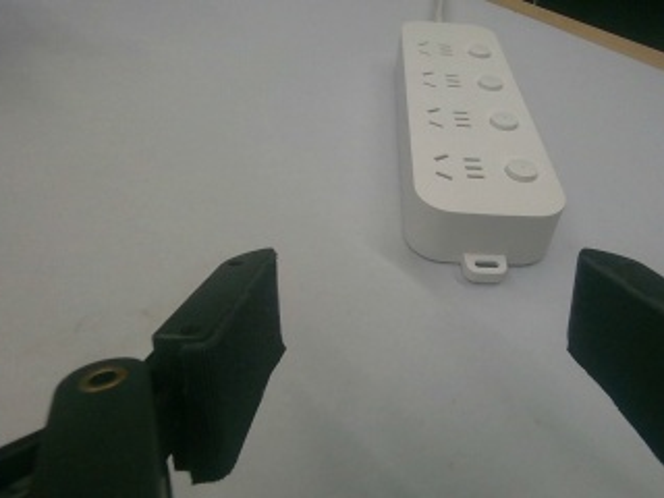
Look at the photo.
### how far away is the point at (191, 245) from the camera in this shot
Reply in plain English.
The point at (191, 245) lies at roughly 8.2in from the camera.

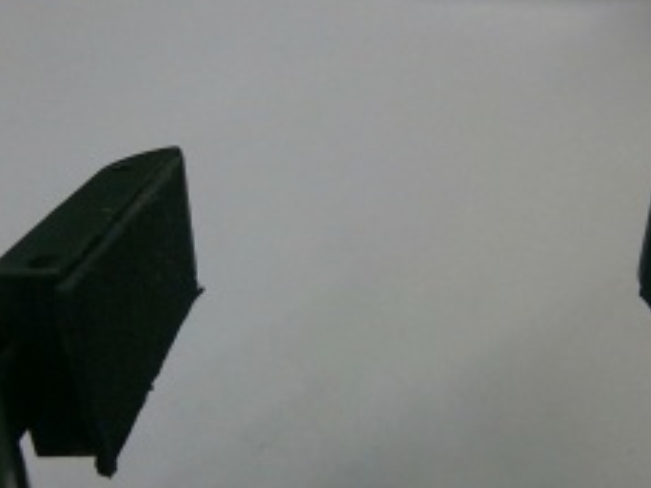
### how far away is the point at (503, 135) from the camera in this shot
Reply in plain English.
The point at (503, 135) lies at roughly 10.0in from the camera.

